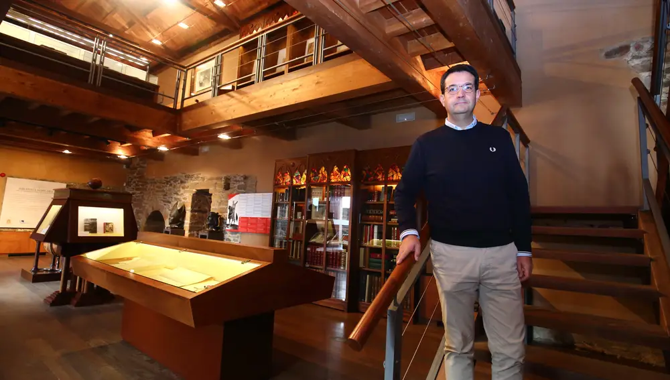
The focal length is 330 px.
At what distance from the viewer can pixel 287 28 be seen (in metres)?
6.31

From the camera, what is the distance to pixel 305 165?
578cm

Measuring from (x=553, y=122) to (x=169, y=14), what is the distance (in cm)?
734

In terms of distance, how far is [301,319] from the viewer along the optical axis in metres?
4.38

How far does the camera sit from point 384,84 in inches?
139

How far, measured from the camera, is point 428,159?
4.89ft

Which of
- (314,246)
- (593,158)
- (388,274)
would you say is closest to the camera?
(593,158)

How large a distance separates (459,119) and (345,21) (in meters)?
1.51

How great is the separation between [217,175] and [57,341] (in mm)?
4832

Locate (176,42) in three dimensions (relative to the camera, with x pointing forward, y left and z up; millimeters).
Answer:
(8078, 3863, 3593)

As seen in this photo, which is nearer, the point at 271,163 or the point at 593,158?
the point at 593,158

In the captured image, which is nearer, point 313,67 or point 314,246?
point 313,67

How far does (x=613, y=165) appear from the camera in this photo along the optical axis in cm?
356

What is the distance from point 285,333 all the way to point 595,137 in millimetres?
4115

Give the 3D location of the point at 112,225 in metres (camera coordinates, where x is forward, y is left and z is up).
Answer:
(4.88, 3.28, -0.52)

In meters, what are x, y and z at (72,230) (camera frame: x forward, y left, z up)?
(4.40, 3.48, -0.54)

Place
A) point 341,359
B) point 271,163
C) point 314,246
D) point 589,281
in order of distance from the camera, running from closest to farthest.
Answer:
point 589,281, point 341,359, point 314,246, point 271,163

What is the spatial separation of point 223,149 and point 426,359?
625 centimetres

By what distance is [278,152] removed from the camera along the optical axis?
6629 millimetres

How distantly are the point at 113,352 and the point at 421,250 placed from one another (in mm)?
3063

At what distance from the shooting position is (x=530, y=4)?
4.30 meters

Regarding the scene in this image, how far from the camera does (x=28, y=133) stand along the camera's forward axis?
6.82m

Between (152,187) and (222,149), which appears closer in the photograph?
(222,149)
